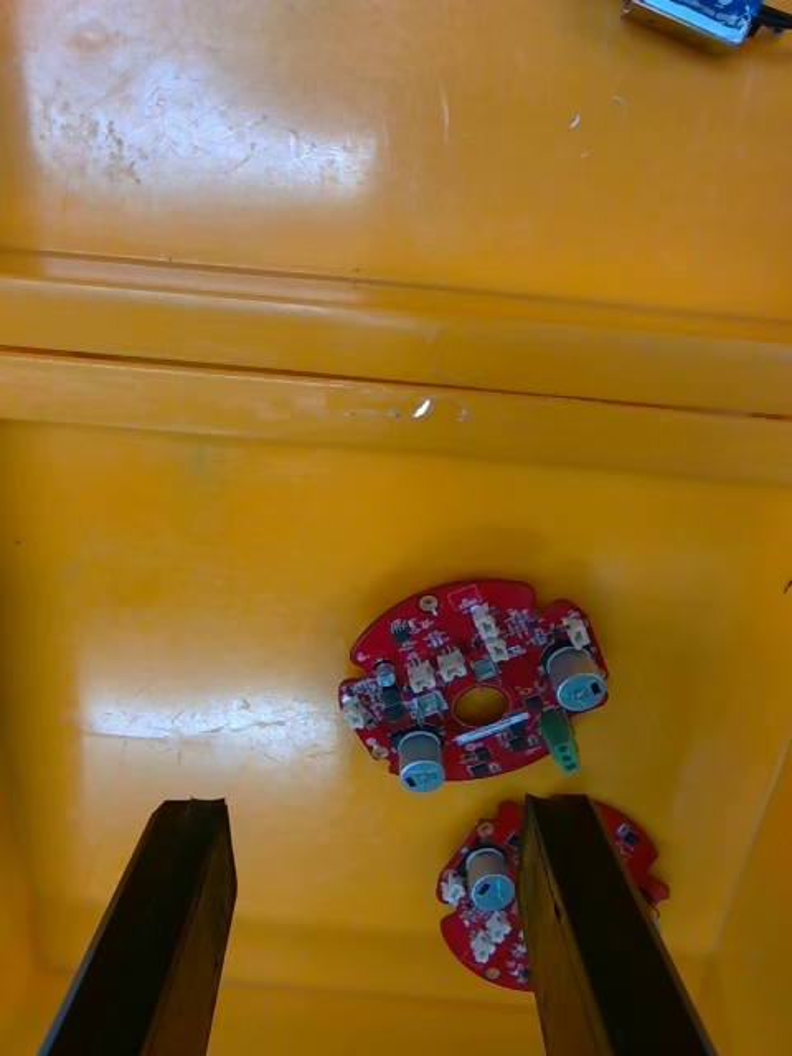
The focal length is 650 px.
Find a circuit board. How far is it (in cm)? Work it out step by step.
Location: (419, 662)
Opposite edges: (341, 711), (598, 647)
Apparent size = sqrt((598 - 341)^2 + (711 - 647)^2) = 265 px
True size ≈ 9.0 cm
Depth = focal length * true size / apparent size = 650 * 9.0 / 265 = 22.1 cm
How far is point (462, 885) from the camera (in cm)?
24.8
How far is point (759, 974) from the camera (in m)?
0.252
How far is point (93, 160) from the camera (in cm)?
18.6
